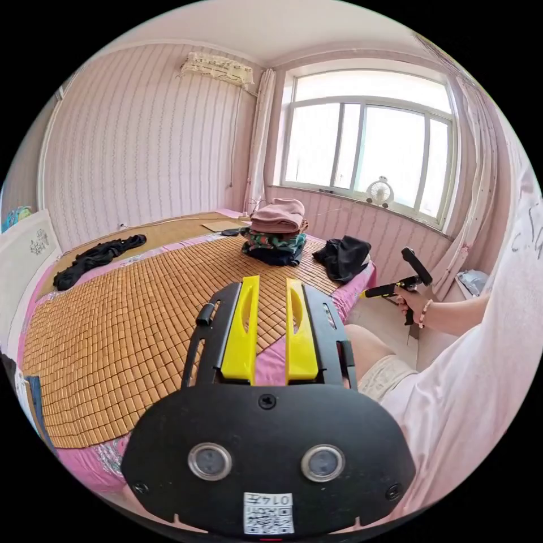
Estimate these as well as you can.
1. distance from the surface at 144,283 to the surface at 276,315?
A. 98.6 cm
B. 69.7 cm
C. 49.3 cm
B
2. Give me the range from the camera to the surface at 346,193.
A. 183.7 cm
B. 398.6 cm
A
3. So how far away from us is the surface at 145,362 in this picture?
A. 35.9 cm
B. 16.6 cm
A
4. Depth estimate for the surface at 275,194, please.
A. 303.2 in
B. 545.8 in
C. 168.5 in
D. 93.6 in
D
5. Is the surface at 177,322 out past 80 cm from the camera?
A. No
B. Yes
A
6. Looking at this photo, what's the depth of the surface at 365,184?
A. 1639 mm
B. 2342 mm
A
